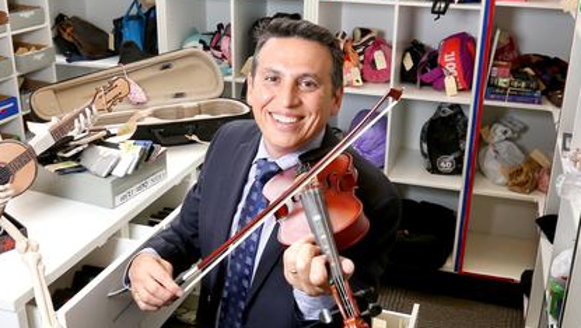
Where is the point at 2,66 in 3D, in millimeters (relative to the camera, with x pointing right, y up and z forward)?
(-1478, 498, 3411)

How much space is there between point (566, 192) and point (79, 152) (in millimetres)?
1536

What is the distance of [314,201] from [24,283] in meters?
0.66

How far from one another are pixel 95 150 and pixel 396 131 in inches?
69.4

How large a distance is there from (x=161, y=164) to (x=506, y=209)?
2102 millimetres

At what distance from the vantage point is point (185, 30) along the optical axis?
349 cm

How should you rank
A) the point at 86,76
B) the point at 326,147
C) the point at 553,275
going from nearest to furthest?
the point at 326,147 < the point at 553,275 < the point at 86,76

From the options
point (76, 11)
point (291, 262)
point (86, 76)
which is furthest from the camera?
point (76, 11)

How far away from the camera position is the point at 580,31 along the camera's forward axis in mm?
2196

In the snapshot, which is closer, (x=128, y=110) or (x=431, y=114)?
(x=128, y=110)

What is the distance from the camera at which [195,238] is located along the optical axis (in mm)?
1624

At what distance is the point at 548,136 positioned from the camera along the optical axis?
3248mm

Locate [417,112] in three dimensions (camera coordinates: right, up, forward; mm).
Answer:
(648, 259, 3408)

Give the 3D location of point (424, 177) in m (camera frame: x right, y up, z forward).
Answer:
(0.63, -0.06, 3.13)

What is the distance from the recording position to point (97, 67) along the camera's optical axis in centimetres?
378

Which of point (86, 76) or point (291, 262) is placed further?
point (86, 76)

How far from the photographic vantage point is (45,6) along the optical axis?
374 cm

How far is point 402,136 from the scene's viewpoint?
3.46 meters

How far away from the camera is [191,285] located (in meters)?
1.40

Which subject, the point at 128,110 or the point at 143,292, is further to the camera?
the point at 128,110

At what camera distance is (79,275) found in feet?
6.05

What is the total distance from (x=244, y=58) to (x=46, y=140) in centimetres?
183

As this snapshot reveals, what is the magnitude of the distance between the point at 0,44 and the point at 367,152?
200 cm
